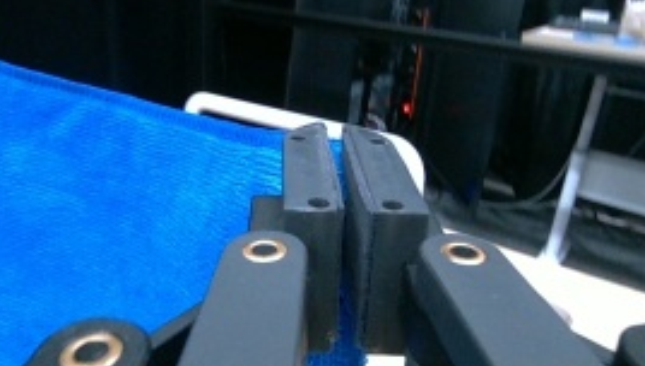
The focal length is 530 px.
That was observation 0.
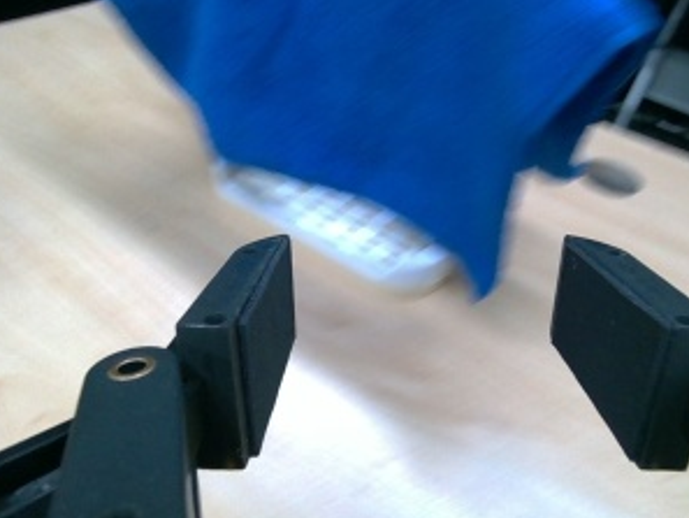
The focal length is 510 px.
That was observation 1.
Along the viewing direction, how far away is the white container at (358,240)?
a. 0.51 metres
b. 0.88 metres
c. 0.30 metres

c

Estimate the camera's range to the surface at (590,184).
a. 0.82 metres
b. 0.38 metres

b

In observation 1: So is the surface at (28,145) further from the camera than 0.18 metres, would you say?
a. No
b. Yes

b

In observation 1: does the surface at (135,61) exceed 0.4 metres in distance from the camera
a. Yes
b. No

a

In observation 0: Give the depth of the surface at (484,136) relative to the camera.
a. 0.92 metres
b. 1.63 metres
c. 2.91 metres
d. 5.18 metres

b

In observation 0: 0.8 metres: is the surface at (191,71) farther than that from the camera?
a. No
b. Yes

b

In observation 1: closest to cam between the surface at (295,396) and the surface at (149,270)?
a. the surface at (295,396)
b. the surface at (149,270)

a

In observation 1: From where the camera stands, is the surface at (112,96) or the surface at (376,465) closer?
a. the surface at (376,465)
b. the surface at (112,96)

a

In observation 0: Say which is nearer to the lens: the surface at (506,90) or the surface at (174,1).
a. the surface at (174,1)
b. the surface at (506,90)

a

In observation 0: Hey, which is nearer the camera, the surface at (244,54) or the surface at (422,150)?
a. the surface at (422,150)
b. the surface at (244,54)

b

